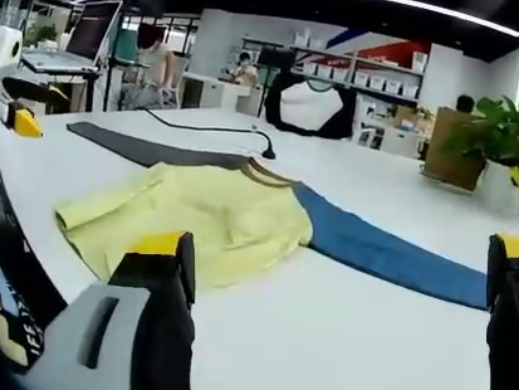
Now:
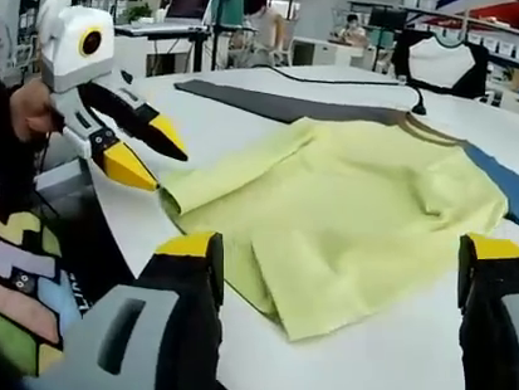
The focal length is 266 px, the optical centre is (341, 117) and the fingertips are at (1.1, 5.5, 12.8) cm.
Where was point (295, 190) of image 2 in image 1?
[140, 220]
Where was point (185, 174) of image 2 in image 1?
[67, 202]
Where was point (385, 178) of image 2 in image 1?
[208, 214]
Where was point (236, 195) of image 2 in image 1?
[99, 221]
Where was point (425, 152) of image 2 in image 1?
[251, 193]
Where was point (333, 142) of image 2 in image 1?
[176, 184]
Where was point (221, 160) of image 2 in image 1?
[92, 193]
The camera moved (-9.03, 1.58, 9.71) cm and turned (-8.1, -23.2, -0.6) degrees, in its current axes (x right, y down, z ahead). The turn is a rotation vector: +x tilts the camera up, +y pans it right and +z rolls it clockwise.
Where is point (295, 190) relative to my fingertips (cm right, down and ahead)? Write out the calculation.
In image 1: (140, 220)
Lens distortion: too large to triangulate
Depth ≈ 23.1 cm
Right of the camera ≈ -4.1 cm
Down from the camera ≈ 6.6 cm
Offset = (right, down, depth) − fingertips = (-4.1, 6.6, 23.1) − (1.1, 5.5, 12.8) = (-5.2, 1.1, 10.3) cm
Would closing now pinch that exact spot? no
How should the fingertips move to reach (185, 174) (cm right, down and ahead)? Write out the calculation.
In image 1: (67, 202)
Lens distortion: too large to triangulate
Depth ≈ 19.8 cm
Right of the camera ≈ -13.6 cm
Down from the camera ≈ 5.0 cm
Offset = (right, down, depth) − fingertips = (-13.6, 5.0, 19.8) − (1.1, 5.5, 12.8) = (-14.7, -0.5, 7.0) cm
Would closing now pinch that exact spot? no
